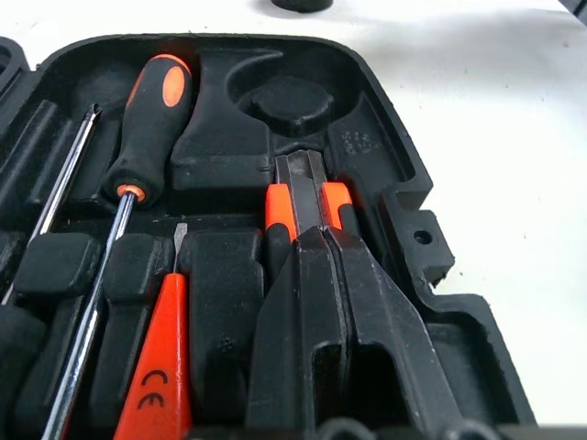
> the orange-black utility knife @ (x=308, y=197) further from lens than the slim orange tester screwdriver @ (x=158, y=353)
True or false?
true
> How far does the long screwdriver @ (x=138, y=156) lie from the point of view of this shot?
roughly 11.9 cm
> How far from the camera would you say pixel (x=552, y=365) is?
roughly 10.6 cm
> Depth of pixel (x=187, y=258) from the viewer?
roughly 9.7 cm
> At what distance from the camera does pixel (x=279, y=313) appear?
roughly 6.8 cm
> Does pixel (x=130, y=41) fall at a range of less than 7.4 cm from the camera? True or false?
false
